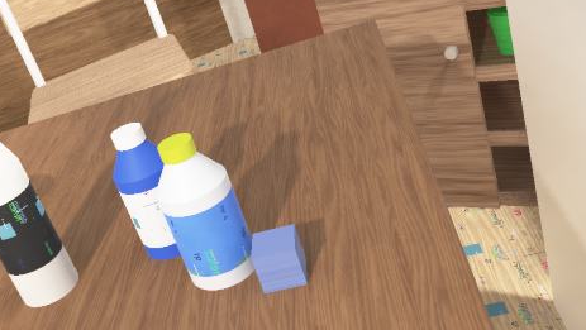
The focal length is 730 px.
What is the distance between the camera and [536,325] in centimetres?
136.7

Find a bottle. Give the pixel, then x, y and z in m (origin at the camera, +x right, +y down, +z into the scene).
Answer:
[142, 187], at (-0.138, 0.021, 0.655)

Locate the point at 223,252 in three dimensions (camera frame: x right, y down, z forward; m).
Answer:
(-0.059, 0.074, 0.612)

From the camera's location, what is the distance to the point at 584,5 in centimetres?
78.4

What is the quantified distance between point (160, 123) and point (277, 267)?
47.9 cm

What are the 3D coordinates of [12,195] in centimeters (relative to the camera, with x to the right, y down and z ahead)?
(-25.4, 2.7, 63.3)

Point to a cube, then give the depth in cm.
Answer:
(279, 258), 58.9 cm

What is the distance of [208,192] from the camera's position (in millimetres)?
588

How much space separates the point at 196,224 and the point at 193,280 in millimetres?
71

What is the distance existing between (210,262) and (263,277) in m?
0.049

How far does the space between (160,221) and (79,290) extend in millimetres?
110

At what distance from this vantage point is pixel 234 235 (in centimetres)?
61.5

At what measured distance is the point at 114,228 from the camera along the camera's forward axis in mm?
780

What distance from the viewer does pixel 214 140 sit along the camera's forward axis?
2.973 feet

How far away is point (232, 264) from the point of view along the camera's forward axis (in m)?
0.619

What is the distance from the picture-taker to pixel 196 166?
1.943ft
